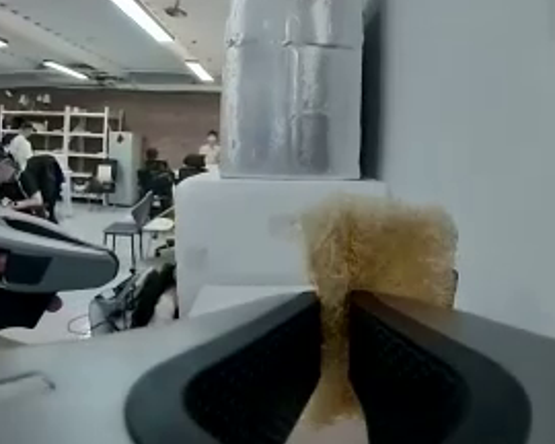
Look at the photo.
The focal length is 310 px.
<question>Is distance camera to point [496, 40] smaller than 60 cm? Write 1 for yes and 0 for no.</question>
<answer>1</answer>
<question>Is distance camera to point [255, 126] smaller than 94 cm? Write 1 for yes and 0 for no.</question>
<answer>1</answer>
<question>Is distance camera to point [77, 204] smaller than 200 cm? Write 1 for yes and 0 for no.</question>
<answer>0</answer>
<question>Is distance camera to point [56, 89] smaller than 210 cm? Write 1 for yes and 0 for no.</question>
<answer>0</answer>
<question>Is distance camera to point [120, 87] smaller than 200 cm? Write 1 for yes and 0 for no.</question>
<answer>0</answer>
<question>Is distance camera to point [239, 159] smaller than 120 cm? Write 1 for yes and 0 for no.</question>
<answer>1</answer>
